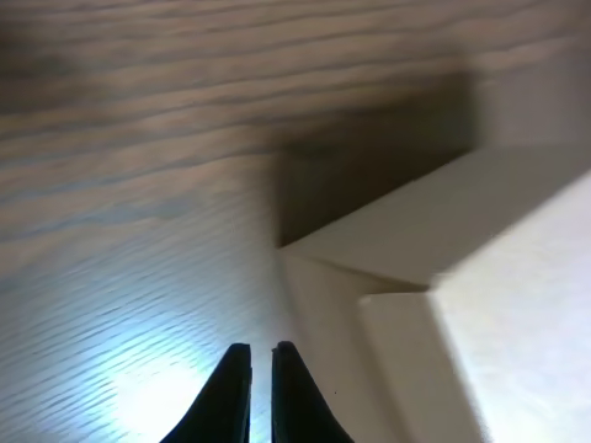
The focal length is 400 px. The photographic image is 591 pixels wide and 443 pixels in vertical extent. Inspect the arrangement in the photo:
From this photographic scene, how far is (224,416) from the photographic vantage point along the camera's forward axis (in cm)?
6.0

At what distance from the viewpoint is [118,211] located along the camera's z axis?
0.569ft

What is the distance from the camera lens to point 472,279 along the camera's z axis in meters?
0.15

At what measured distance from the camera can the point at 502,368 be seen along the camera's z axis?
0.530 feet

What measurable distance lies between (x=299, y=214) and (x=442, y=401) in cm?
11.7

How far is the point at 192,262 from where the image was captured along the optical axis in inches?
7.74

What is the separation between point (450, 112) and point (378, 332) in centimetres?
19.6

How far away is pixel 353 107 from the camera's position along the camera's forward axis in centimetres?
24.9

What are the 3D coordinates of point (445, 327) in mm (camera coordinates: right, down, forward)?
(52, 37, 145)

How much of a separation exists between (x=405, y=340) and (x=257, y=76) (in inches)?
5.74

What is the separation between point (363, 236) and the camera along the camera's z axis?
0.21 metres

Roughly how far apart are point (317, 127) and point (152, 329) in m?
0.14

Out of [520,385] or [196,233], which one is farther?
[196,233]

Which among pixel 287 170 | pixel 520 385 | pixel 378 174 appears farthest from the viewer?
pixel 378 174

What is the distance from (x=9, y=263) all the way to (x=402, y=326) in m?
0.16

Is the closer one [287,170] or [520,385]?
[520,385]

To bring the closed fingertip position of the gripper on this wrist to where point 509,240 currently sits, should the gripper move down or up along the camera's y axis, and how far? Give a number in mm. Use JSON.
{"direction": "up", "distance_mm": 27}

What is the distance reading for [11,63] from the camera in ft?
0.48

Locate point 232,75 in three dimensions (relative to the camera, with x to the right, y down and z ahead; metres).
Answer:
(-0.032, -0.074, 0.200)

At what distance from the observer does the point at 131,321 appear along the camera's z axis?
0.595 ft

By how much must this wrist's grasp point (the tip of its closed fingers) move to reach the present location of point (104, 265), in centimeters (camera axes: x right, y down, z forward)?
(-7.6, -1.4, 7.7)

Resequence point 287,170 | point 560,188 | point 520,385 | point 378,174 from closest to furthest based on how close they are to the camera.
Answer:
point 520,385
point 560,188
point 287,170
point 378,174

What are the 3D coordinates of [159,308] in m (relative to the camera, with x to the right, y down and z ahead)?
(-0.066, 0.042, 0.189)

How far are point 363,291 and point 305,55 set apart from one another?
13.5cm

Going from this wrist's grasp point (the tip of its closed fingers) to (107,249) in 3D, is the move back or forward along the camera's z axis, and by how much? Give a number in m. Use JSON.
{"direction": "forward", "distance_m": 0.078}

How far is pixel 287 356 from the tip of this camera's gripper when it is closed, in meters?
0.01

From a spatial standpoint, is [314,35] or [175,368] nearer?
[175,368]
